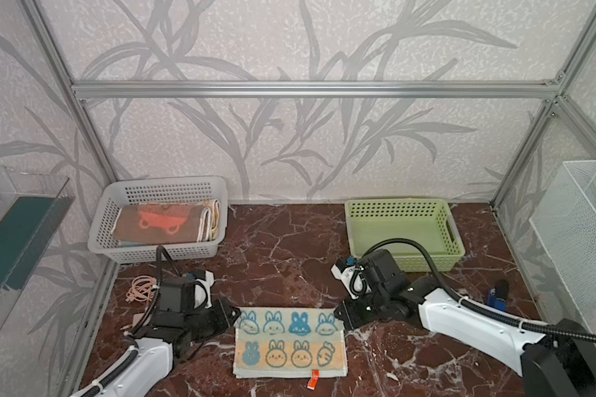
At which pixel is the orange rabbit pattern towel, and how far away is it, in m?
(210, 224), 1.103 m
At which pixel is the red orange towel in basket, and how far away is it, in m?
(150, 223), 1.108 m
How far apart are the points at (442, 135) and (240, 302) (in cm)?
73.0
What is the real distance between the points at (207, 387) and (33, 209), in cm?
52.1
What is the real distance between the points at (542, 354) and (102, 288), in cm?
103.6
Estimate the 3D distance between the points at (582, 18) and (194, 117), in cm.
94.1
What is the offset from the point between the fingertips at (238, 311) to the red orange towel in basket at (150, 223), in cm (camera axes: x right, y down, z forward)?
-27.8, -21.1, 20.8
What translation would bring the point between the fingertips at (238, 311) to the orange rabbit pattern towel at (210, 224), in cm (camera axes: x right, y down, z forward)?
-10.9, -20.8, 20.2
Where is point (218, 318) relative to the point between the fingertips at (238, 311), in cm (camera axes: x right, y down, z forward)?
-2.7, -0.5, -10.0
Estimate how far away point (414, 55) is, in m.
0.934
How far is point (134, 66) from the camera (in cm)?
94.6
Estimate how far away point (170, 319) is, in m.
0.703
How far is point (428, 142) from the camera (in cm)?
112.8
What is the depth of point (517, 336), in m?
0.499
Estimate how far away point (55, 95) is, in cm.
94.1
